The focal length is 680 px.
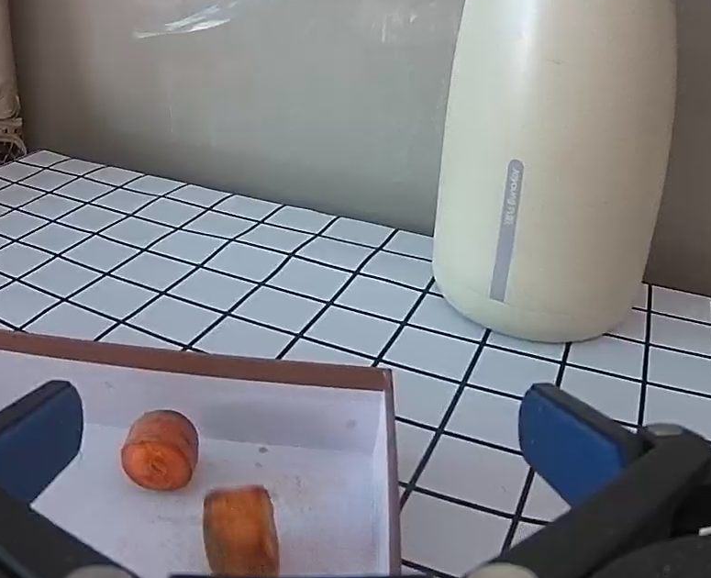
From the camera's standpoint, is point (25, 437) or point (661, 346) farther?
point (661, 346)

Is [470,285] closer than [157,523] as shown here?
No

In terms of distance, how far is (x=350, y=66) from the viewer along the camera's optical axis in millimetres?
504

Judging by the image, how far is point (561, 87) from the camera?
31.5 cm

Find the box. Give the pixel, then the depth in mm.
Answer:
(82, 352), 277 mm

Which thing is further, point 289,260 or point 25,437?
point 289,260

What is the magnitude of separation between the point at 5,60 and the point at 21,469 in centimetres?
65.1

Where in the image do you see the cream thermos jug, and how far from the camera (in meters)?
[559,118], 0.320 meters

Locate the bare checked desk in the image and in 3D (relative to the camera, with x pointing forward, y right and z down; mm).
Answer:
(228, 247), at (465, -87, -28)

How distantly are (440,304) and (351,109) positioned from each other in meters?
0.19

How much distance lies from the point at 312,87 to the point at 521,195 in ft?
0.81

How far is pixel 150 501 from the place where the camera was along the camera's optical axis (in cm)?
25.8

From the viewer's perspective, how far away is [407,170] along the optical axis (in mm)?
520

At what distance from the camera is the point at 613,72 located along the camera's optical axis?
308mm

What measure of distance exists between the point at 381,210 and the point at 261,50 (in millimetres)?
163

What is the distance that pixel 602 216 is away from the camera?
1.114 ft

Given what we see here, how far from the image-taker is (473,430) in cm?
31.5

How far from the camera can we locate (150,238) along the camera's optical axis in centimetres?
47.0

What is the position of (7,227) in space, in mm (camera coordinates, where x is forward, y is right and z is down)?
(472, -263, -43)

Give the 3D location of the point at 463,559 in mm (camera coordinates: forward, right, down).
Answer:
(249, 43, 104)
